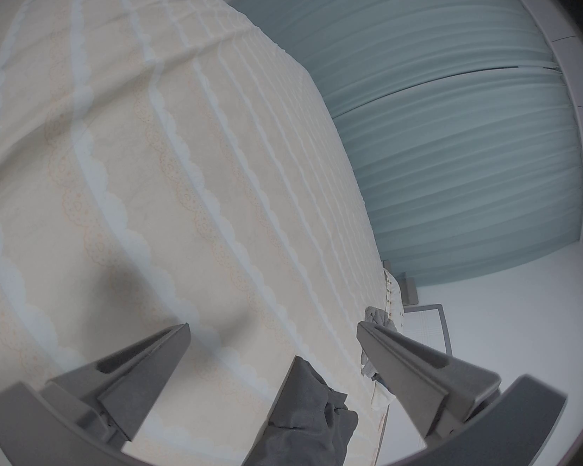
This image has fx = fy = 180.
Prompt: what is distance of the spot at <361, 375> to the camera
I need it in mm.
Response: 439 millimeters.

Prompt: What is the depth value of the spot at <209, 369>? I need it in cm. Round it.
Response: 11 centimeters.

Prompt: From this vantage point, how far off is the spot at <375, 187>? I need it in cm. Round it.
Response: 137 centimeters.

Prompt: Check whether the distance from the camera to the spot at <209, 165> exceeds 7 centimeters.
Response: Yes.

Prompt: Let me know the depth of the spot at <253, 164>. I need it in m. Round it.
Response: 0.22 meters.

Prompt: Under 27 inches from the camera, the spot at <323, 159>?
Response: Yes.

